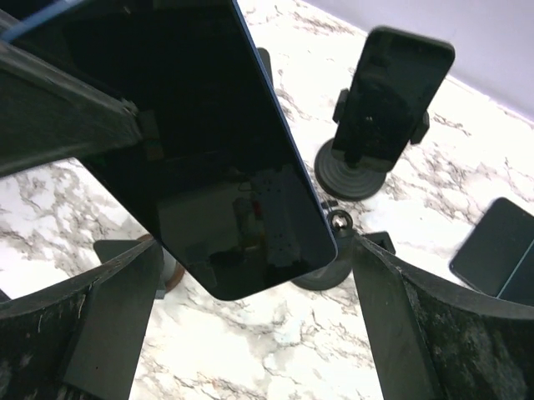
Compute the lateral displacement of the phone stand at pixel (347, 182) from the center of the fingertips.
Right by 127 mm

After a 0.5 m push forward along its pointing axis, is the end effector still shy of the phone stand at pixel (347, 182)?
No

